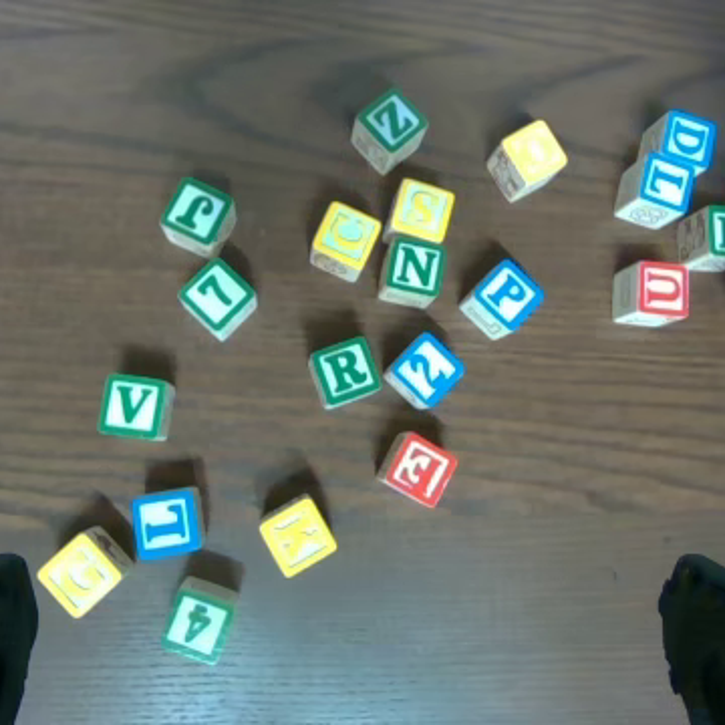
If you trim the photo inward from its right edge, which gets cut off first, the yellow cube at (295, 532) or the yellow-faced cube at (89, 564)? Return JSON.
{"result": "the yellow cube"}

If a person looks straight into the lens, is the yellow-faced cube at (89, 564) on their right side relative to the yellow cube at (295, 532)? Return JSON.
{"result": "yes"}

